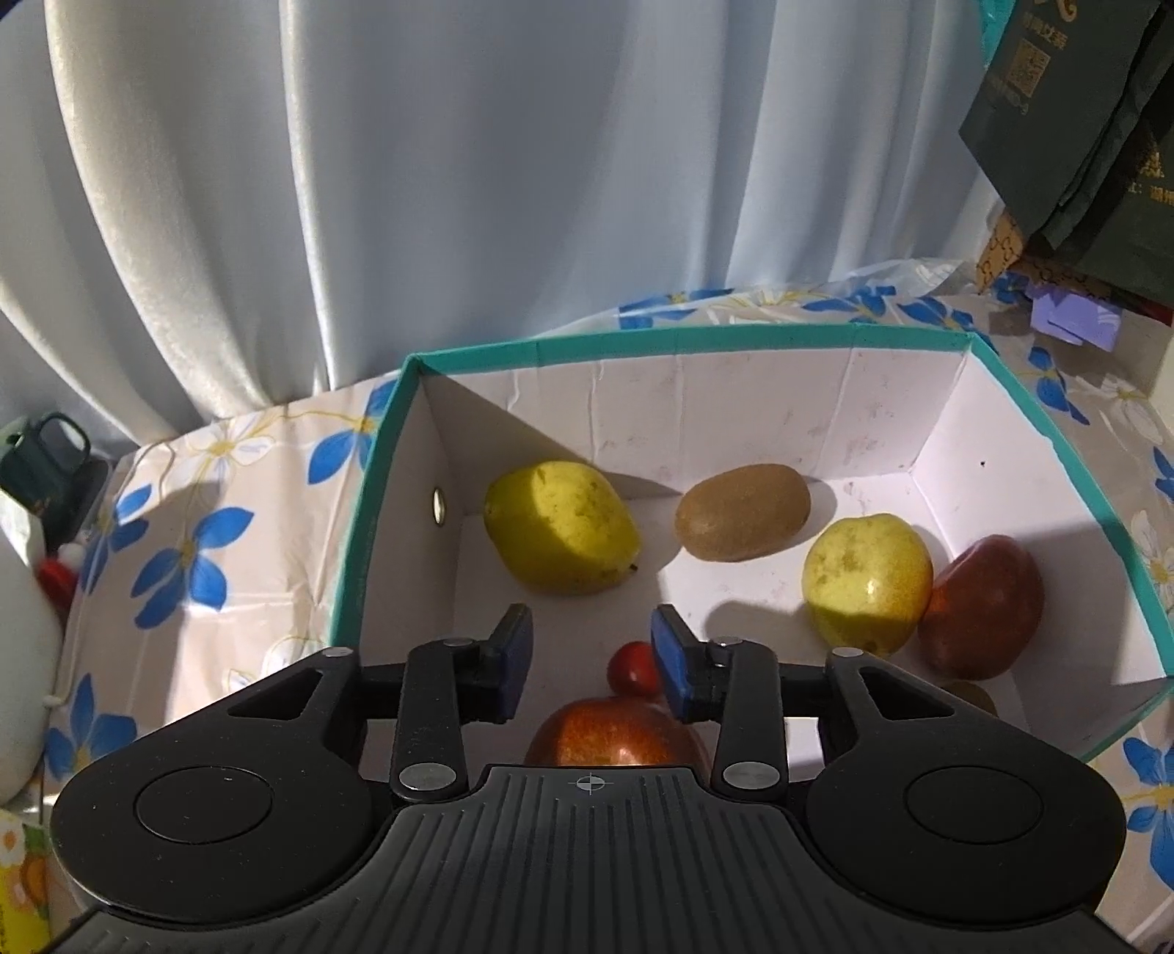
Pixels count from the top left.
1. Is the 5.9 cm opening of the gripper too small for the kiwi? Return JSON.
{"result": false}
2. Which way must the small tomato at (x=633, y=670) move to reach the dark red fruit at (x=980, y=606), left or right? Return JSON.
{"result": "right"}
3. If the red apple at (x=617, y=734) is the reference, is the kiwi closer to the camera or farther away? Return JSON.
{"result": "farther"}
